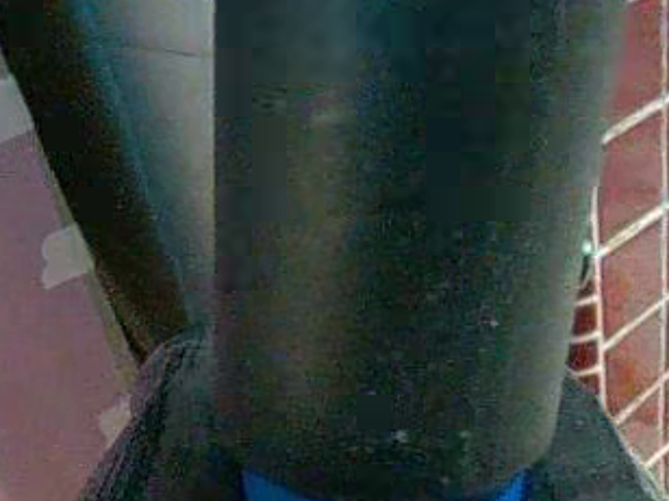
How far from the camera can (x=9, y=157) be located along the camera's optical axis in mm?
548

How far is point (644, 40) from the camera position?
14.34 inches

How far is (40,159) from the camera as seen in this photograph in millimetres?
563

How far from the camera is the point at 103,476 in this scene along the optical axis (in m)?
0.065

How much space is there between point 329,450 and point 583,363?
363mm

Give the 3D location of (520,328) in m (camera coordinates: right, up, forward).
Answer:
(0.011, -0.005, 0.055)

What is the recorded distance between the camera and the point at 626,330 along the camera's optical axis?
16.42 inches

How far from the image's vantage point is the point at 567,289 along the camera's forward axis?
58mm

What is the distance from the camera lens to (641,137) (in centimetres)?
38.3

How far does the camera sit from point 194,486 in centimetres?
6.1

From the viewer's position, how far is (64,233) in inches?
23.03

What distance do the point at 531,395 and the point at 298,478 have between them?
1.6 centimetres

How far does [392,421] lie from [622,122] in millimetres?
341

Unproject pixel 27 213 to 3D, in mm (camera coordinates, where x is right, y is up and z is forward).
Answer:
(-199, 24, 562)

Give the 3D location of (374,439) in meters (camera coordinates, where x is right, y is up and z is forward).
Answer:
(0.002, -0.012, 0.055)
